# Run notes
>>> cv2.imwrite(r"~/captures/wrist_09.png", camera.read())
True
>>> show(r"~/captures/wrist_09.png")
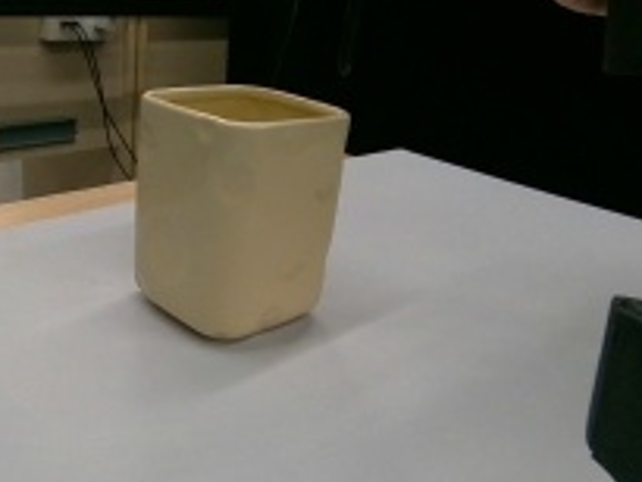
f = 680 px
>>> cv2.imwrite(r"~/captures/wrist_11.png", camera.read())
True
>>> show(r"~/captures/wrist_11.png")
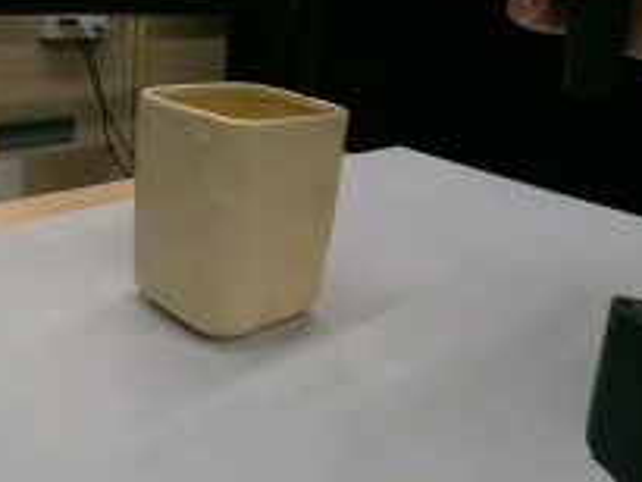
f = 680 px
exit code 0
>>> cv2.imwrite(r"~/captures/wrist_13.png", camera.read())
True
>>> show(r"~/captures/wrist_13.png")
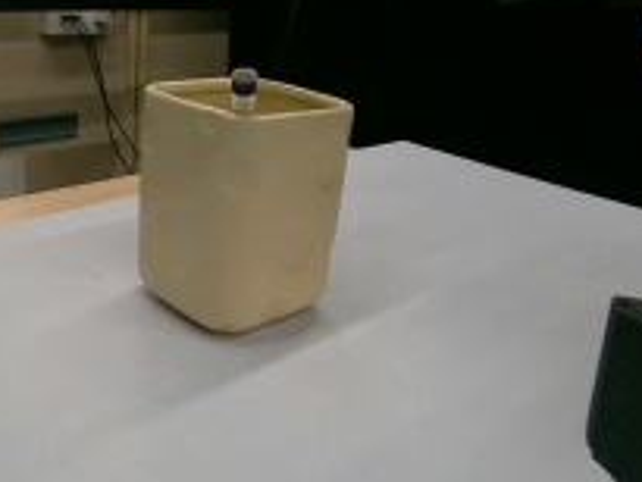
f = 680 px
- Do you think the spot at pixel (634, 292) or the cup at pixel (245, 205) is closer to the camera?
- the cup at pixel (245, 205)
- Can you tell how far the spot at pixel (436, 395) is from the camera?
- 31.0 cm
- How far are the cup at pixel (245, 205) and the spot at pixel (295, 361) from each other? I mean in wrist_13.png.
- 7.8 cm
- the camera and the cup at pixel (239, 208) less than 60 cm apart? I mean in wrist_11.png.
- yes
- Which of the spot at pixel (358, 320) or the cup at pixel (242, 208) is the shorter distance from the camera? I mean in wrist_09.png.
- the cup at pixel (242, 208)
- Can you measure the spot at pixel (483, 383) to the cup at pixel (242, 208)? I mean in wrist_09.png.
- 14.2 cm
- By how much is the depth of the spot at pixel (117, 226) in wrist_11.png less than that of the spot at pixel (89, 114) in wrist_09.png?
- 116.0 cm
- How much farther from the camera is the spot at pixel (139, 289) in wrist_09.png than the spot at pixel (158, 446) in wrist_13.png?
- 12.2 cm
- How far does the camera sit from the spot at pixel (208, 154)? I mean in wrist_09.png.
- 29.1 cm
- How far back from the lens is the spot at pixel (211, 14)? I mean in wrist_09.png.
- 156.3 cm
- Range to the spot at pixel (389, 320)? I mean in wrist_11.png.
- 37.9 cm
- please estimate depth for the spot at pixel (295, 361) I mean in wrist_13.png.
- 31.9 cm
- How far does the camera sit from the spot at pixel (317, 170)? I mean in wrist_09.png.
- 32.3 cm
